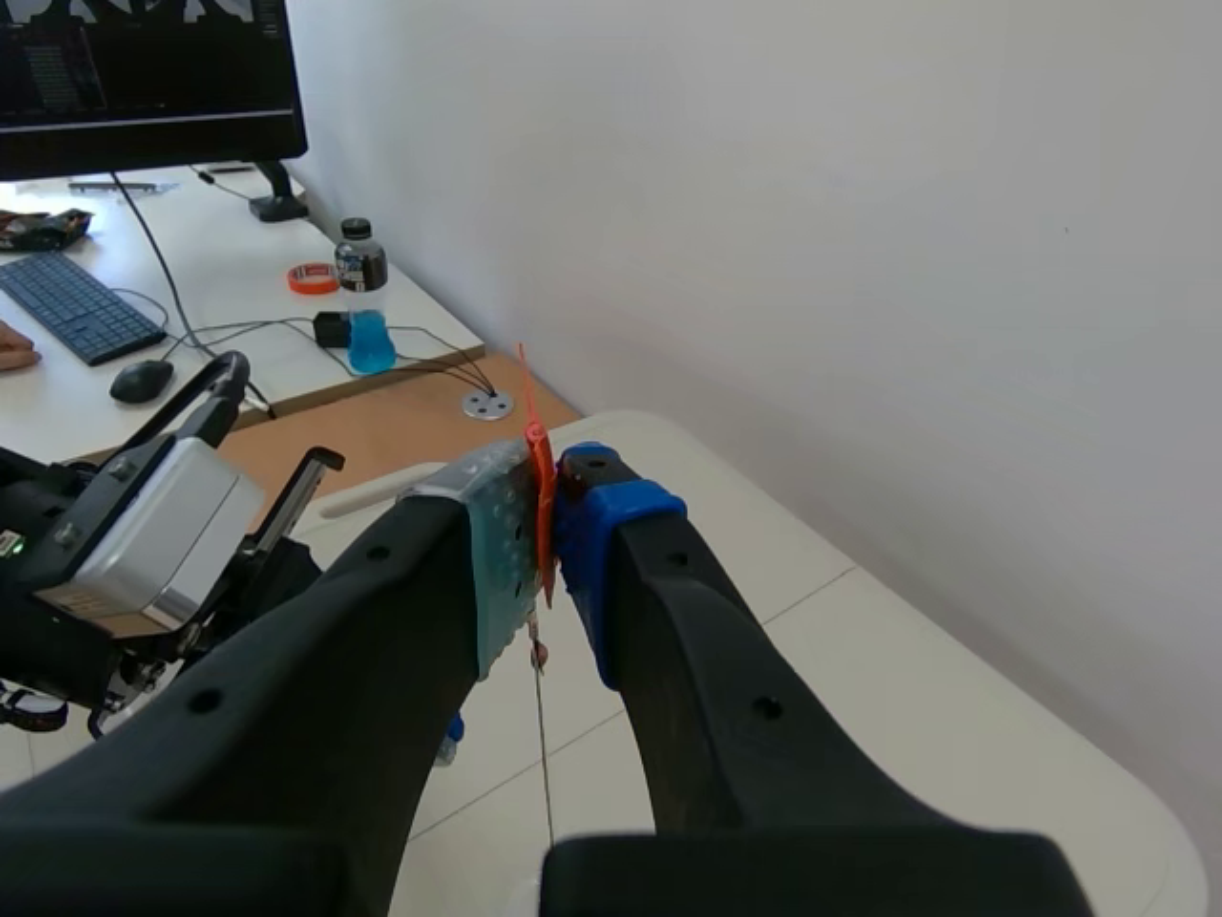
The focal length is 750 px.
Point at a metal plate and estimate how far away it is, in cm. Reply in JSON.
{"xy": [482, 405], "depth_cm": 108.2}
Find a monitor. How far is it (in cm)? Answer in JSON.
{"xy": [111, 85], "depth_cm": 114.3}
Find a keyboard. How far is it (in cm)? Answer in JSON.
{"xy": [58, 291], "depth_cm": 118.5}
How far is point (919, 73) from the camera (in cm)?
55.5
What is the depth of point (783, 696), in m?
0.067
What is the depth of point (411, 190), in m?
1.294
